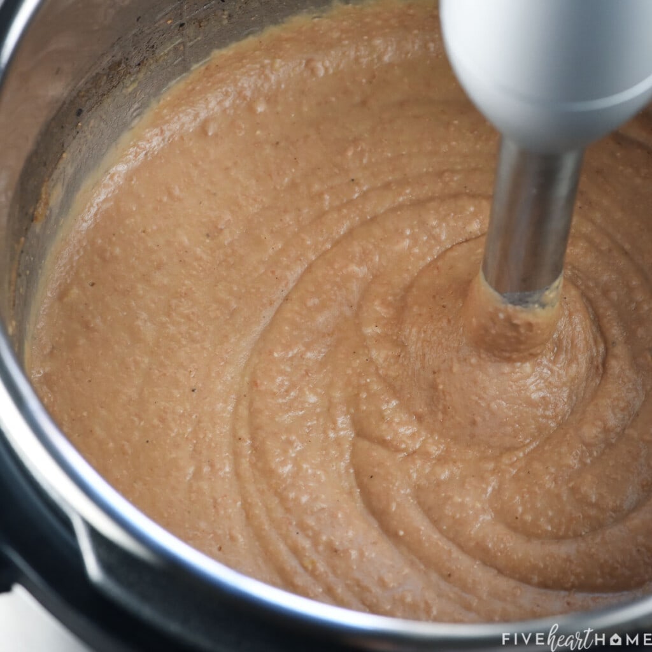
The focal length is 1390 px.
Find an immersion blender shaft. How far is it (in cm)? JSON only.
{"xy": [530, 222], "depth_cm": 47.4}
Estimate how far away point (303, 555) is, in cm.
55.9
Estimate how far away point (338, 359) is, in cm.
60.6
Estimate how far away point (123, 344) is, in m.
0.603
